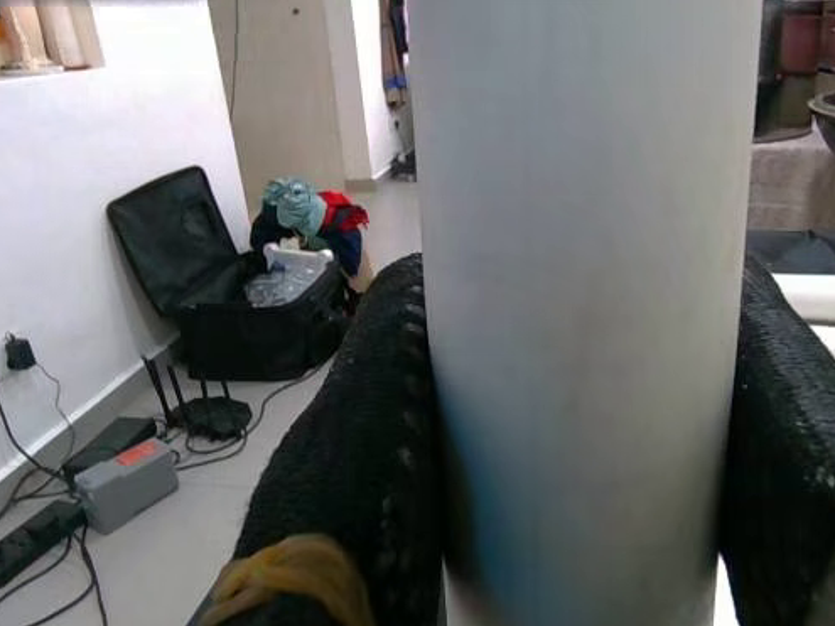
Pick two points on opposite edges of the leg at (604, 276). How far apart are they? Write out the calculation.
True size ~ 3.0 cm
Opposite edges: (427, 276), (741, 276)
Apparent size = 741 - 427 = 314 px
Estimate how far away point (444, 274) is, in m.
0.065
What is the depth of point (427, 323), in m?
0.075
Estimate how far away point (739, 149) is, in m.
0.063
